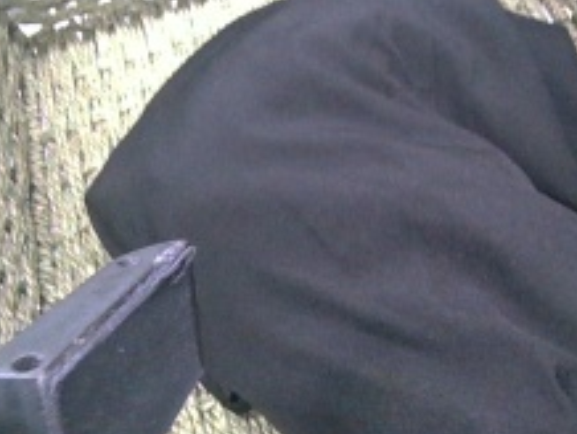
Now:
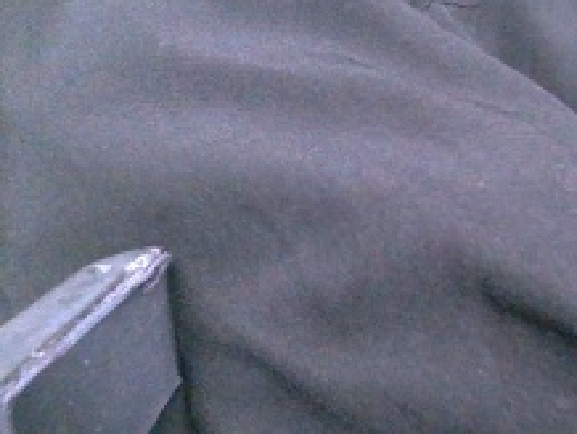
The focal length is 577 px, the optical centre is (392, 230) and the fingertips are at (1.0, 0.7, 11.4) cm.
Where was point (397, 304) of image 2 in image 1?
[399, 262]
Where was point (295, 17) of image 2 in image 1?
[315, 110]
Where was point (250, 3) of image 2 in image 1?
[290, 105]
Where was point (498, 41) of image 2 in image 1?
[444, 102]
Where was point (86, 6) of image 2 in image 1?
[198, 114]
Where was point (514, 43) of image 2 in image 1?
[455, 103]
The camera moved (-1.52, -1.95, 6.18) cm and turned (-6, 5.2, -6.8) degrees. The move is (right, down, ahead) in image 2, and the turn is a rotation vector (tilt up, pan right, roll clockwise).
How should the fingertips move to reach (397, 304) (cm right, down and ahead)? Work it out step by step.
Same point in image 1: (399, 262)
Lens distortion: small
With the camera's turn undone = (399, 262) rotated by (6, -5.2, 6.8) degrees = (346, 199)
Shift in y = 199 − 304 = -105 px
Pixels from centre = 199 − 230 = -31 px
Depth = (focal length × move down − pixels from centre × move ahead) ÷ shift = (577 × (-1.95) − (-31) × 6.18) ÷ (-105) = (-1125.15 − (-191.58)) ÷ (-105) = -933.57 ÷ (-105) = 8.9 cm
Right of the camera = (x − centre x) × depth ÷ focal length = (397 − 392) × 8.9 ÷ 577 = 0.1 cm
Down from the camera = (y − centre y) × depth ÷ focal length = (304 − 230) × 8.9 ÷ 577 = 1.1 cm
From the fingertips = (right, down, depth) − fingertips = (0.1, 1.1, 8.9) − (1.0, 0.7, 11.4) = (-0.9, 0.4, -2.5) cm
Between the fingers? yes
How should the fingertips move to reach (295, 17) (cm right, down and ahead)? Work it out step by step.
Same point in image 1: (315, 110)
Lens distortion: small
With the camera's turn undone = (315, 110) rotated by (6, -5.2, 6.8) degrees = (277, 31)
Shift in x = 277 − 295 = -18 px
Pixels from centre = 277 − 392 = -115 px
Depth = (focal length × move right − pixels from centre × move ahead) ÷ shift = (577 × (-1.52) − (-115) × 6.18) ÷ (-18) = (-877.04 − (-710.7)) ÷ (-18) = -166.34 ÷ (-18) = 9.2 cm
Right of the camera = (x − centre x) × depth ÷ focal length = (295 − 392) × 9.2 ÷ 577 = -1.5 cm
Down from the camera = (y − centre y) × depth ÷ focal length = (17 − 230) × 9.2 ÷ 577 = -3.4 cm
From the fingertips = (right, down, depth) − fingertips = (-1.5, -3.4, 9.2) − (1.0, 0.7, 11.4) = (-2.5, -4.1, -2.2) cm
Between the fingers? no
